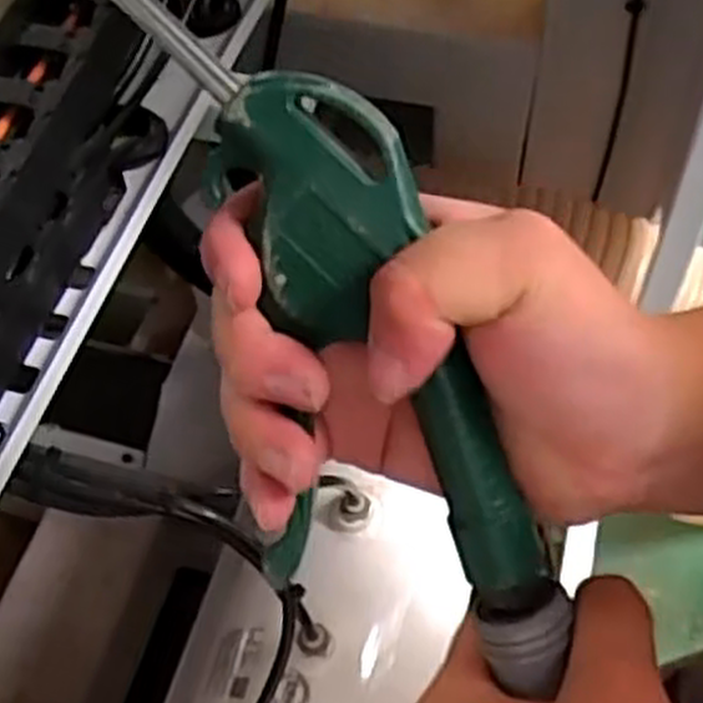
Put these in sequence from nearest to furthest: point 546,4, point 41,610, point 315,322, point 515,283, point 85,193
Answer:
point 515,283
point 315,322
point 85,193
point 546,4
point 41,610

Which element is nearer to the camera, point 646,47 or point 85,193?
point 85,193

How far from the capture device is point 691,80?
3.291ft

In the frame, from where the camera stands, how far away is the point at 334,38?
933 millimetres

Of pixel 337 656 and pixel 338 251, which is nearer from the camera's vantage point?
pixel 338 251

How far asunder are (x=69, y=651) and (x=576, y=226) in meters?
0.721

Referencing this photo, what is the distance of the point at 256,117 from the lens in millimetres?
239

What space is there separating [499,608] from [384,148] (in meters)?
0.130

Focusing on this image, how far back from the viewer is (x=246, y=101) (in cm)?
23.9

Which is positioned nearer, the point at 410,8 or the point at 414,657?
the point at 414,657

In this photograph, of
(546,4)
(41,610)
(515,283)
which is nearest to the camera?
(515,283)

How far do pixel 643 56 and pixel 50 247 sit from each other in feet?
2.194

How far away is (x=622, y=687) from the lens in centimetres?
25.1

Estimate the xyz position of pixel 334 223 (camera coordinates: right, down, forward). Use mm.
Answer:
(-4, -33, 244)

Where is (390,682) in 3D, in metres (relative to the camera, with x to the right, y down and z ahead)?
(0.025, 0.213, 0.639)

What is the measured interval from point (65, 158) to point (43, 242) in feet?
0.196

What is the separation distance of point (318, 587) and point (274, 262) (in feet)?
1.425

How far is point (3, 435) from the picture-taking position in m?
0.553

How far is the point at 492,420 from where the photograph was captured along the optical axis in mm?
261

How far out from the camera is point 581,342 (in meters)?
0.234

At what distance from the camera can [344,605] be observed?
25.50 inches

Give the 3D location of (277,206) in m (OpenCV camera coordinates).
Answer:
(-0.019, -0.037, 0.246)

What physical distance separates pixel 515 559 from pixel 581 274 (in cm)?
8.0
